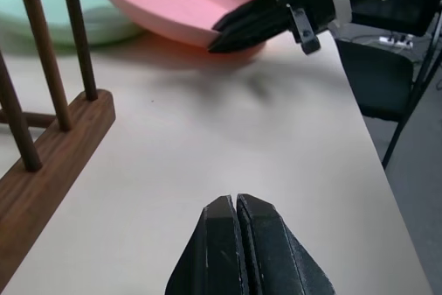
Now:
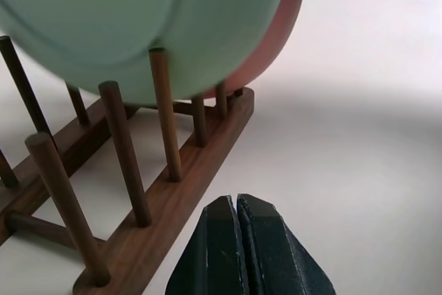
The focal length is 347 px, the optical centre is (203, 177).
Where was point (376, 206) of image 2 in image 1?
hidden
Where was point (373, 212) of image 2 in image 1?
hidden
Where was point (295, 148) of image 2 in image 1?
[163, 161]
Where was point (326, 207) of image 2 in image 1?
hidden
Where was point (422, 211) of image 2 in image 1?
[303, 226]
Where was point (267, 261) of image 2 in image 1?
on the gripper
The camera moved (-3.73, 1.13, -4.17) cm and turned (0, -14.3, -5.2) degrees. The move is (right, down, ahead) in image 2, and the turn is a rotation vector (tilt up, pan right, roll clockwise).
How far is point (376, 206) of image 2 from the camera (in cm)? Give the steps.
In image 1: hidden, so can't triangulate
Depth by eye ≈ 20.2 cm
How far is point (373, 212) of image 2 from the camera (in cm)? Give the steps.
In image 1: hidden, so can't triangulate
Depth by eye ≈ 19.9 cm
